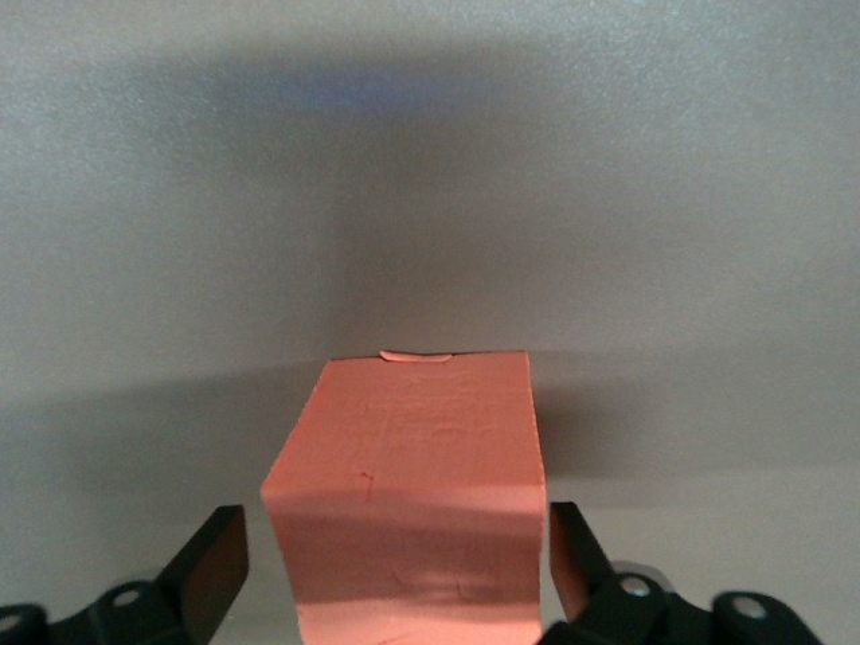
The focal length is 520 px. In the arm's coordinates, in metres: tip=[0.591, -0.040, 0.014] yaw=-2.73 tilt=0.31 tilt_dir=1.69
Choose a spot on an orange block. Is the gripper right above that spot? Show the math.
Orange block: pixel (410, 484)
Spot straight below the gripper: (399, 513)
Error right in the picture: about 0.009 m
Error up in the picture: about 0.043 m
Picture right, in the arm's axes = (cos(yaw), sin(yaw)) = (cos(-2.73), sin(-2.73)) = (-0.916, -0.400)
Picture up, in the arm's axes = (-sin(yaw), cos(yaw)) = (0.400, -0.916)
Move = error right * picture right + error up * picture up = 0.009 * (-0.916, -0.400) + 0.043 * (0.400, -0.916) = (0.009, -0.043) m
Goal = tip + move = (0.591, -0.040) + (0.009, -0.043) = (0.600, -0.083) m
Length of the move = sqrt(0.009^2 + (-0.043)^2) = 0.044 m
Lined up (within 0.02 m)? 0.044 >= 0.02, so no
